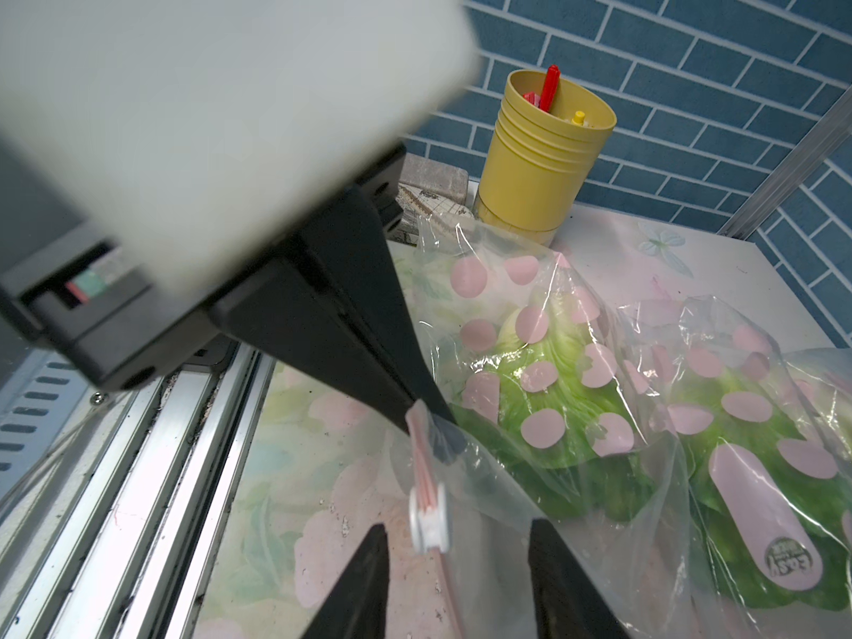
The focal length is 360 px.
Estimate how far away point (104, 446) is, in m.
0.238
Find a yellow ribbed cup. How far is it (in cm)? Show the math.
Position in the image: (543, 152)
Edge pixels: (492, 138), (587, 173)
Size in the image = √((587 - 492)² + (173 - 138)²) = 101 px
True size ≈ 10.5 cm
Depth = focal length · true size / size in the image = 360 · 10.5 / 101 = 37.4 cm
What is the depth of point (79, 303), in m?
0.069
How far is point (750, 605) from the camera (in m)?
0.206
